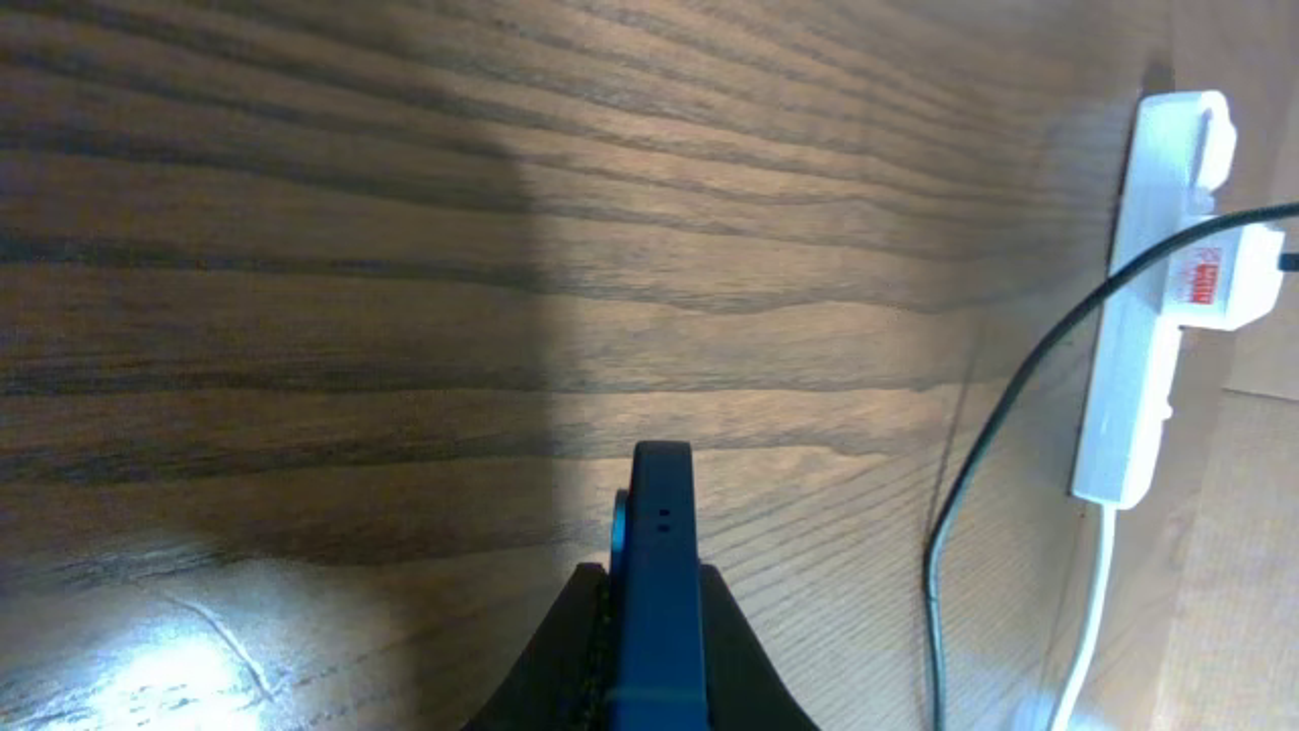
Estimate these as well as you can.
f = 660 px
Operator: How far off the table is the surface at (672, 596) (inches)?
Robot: About 2.3 in.
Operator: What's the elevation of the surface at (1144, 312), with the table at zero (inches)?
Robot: About 0.8 in.
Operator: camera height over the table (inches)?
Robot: About 4.0 in.
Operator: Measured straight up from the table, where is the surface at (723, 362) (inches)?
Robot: About 0.0 in.
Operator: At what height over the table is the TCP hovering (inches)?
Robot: About 1.4 in.
